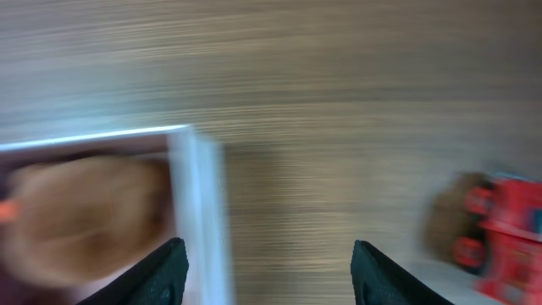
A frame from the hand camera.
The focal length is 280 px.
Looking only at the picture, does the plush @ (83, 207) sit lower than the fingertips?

no

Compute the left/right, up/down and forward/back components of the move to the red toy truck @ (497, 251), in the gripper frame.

right: 17.4 cm, down: 8.4 cm, forward: 8.7 cm

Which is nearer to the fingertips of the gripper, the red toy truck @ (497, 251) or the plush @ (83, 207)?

the plush

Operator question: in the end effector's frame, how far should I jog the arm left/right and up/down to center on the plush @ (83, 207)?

left: 12.7 cm, down: 4.1 cm

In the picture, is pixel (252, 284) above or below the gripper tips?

below

